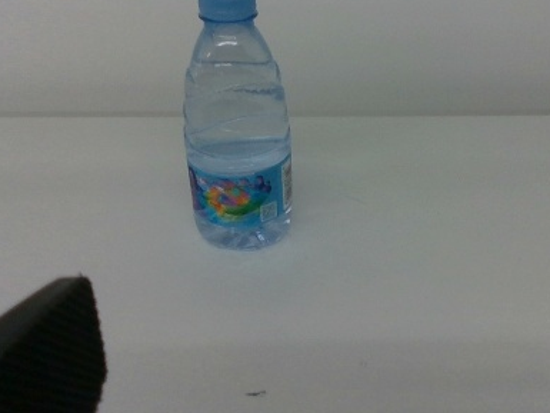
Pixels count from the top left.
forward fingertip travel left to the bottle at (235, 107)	249 millimeters
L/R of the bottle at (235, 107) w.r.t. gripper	left
